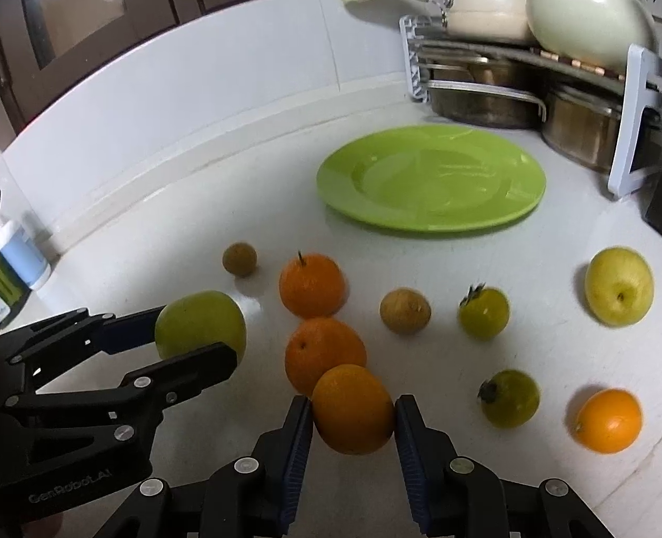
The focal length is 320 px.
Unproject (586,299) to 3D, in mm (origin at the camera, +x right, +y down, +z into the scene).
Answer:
(169, 14, 167)

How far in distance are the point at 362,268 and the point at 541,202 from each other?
182mm

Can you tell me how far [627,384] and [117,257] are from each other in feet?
1.69

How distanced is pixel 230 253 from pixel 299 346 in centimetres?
12.2

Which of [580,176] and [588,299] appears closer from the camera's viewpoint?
[588,299]

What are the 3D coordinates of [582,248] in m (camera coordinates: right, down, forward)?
(0.196, -0.024, 0.200)

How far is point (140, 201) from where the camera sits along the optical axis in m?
0.48

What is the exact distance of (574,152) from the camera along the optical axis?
29.2cm

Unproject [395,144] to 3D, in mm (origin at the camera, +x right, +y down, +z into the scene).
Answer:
(74, -150, 361)

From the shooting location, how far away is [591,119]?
24.7 cm

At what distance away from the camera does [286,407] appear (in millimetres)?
165

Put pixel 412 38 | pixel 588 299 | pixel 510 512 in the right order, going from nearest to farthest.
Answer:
pixel 510 512
pixel 588 299
pixel 412 38

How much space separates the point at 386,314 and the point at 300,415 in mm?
88

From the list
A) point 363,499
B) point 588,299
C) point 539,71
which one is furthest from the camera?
point 539,71

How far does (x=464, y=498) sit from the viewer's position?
0.188ft

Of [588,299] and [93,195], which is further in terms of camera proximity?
[93,195]

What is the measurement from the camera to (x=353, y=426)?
0.10m

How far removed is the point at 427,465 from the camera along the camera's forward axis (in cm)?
7.1

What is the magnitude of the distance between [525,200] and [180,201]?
414 mm

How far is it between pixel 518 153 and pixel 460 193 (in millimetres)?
98

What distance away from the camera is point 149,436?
86mm

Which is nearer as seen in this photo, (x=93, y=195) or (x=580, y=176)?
(x=580, y=176)

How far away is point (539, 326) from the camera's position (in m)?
0.16
